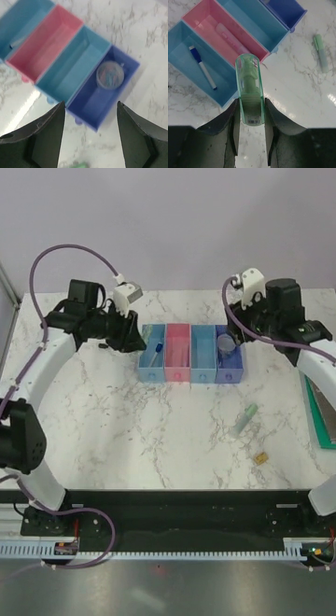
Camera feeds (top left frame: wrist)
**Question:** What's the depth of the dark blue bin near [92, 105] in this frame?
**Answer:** I'd estimate 37.0 centimeters.

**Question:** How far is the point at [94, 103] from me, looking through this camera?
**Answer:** Its depth is about 37.1 centimeters.

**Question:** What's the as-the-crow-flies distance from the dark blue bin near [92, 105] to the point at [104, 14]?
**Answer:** Somewhere around 24.3 centimeters.

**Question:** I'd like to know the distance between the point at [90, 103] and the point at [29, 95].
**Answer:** The distance is about 14.5 centimeters.

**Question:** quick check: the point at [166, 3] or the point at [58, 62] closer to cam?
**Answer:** The point at [58, 62].

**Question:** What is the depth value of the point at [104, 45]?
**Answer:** The camera is 34.7 centimeters from the point at [104, 45].

